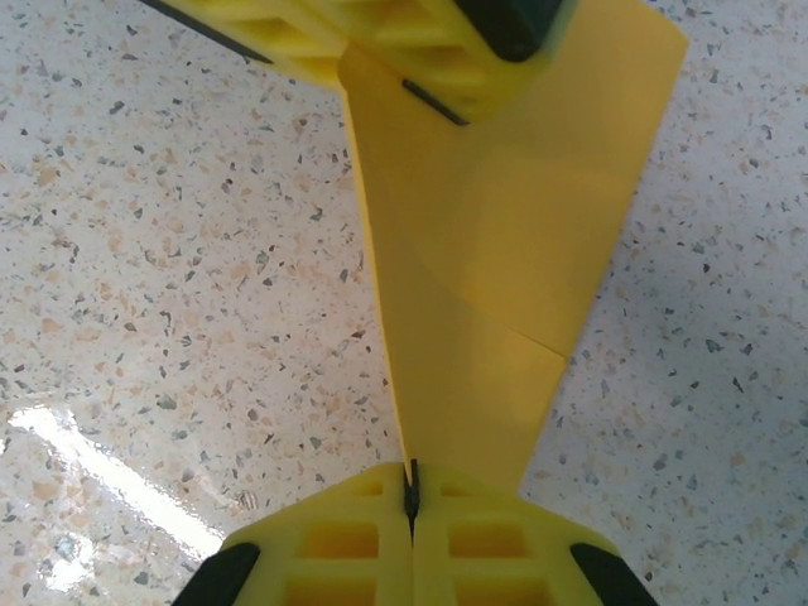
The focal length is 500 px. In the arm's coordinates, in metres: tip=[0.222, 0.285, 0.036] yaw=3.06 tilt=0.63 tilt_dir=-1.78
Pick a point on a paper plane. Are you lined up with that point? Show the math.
Paper plane: pixel (505, 253)
Going straight down, the gripper lands at: (402, 469)
Offset right in the image ≈ 0.028 m
Offset up in the image ≈ 0.053 m
Image right, in the arm's axes = (cos(yaw), sin(yaw)) = (cos(3.06), sin(3.06)) = (-0.997, 0.082)
Image up, in the arm's axes = (-sin(yaw), cos(yaw)) = (-0.082, -0.997)
Move = offset right × image right + offset up × image up = 0.028 × (-0.997, 0.082) + 0.053 × (-0.082, -0.997) = (-0.032, -0.051) m
Goal = tip + move = (0.222, 0.285) + (-0.032, -0.051) = (0.190, 0.234) m
Distance to move = √((-0.032)² + (-0.051)²) = 0.060 m
Lined up (within 0.02 m)? 0.060 ≥ 0.02, so no
